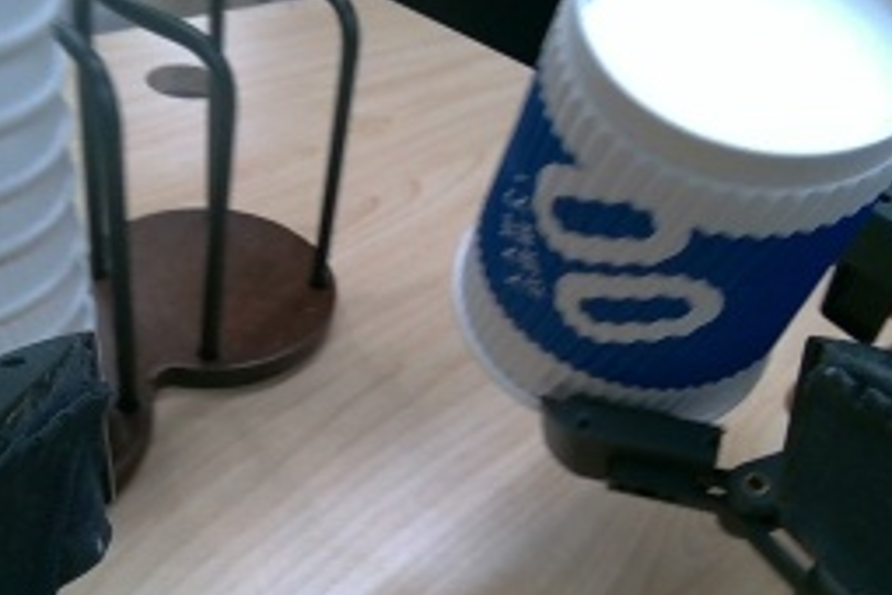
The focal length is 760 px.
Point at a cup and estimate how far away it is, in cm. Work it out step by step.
Position in the image: (701, 176)
Opposite edges: (532, 86), (852, 237)
Apparent size = √((852 − 532)² + (237 − 86)²) = 354 px
Actual size ≈ 5.9 cm
Depth = focal length × actual size / apparent size = 760 × 5.9 / 354 = 12.7 cm
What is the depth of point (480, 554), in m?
0.255
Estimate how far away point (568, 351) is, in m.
0.161
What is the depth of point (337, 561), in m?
0.245
